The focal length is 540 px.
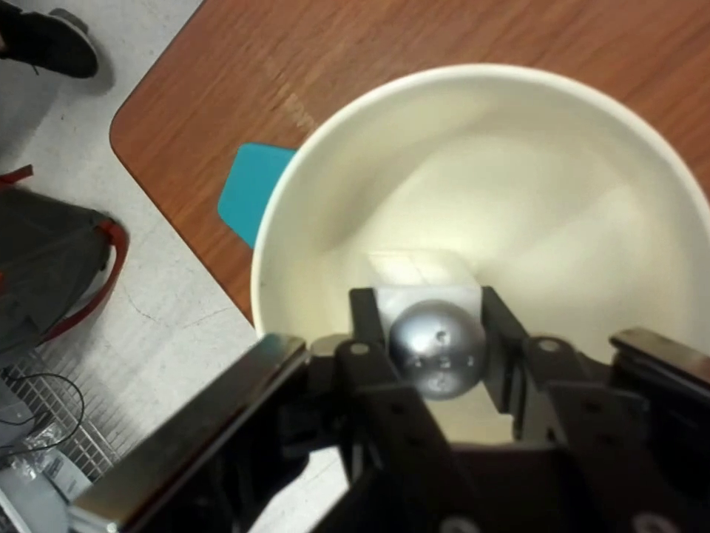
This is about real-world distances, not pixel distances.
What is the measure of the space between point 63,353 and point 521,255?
1.236m

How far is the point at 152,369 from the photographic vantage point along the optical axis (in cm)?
113.2

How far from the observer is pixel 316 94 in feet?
0.724

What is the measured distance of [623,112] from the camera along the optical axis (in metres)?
0.136

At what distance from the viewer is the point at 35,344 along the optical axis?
0.966 metres

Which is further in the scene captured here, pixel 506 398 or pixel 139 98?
pixel 139 98

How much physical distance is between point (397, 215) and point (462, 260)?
0.113ft

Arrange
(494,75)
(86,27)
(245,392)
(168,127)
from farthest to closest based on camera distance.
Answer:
1. (86,27)
2. (168,127)
3. (494,75)
4. (245,392)

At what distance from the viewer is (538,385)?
0.112 meters

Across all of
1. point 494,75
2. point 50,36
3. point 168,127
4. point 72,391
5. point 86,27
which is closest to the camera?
point 494,75

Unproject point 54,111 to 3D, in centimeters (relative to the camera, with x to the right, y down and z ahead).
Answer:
(-61.8, -31.8, 109.2)

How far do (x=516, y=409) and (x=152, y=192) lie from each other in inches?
7.98

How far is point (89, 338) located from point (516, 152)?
1.184 m

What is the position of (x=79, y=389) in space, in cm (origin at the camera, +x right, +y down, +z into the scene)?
(-59.1, 26.3, 114.0)

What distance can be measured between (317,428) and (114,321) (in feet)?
3.773

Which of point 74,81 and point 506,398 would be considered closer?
point 506,398

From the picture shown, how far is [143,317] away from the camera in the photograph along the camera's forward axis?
1.115 m

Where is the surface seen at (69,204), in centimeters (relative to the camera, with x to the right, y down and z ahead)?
(-58.8, -12.7, 109.6)

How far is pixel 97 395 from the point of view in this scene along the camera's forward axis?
118.6cm

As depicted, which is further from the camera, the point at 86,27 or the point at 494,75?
the point at 86,27

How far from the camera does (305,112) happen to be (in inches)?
8.78

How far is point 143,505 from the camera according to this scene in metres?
0.078

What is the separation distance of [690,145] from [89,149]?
44.22 inches
